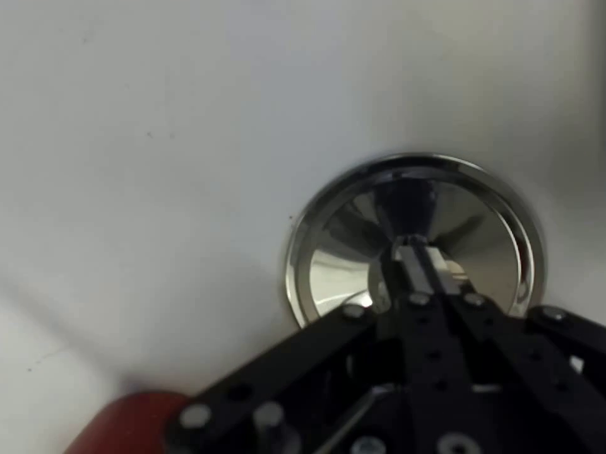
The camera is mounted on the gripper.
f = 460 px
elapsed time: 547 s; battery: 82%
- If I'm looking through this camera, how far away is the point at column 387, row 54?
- 161 millimeters.
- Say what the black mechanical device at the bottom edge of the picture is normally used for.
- gripping and picking up objects
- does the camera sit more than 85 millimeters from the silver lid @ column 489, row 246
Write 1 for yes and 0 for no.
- 1
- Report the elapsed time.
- 547 s
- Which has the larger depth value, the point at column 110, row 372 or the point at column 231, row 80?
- The point at column 110, row 372.
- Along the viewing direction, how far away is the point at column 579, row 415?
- 76 millimeters.
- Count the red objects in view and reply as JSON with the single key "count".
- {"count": 1}
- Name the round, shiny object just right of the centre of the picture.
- a silver lid
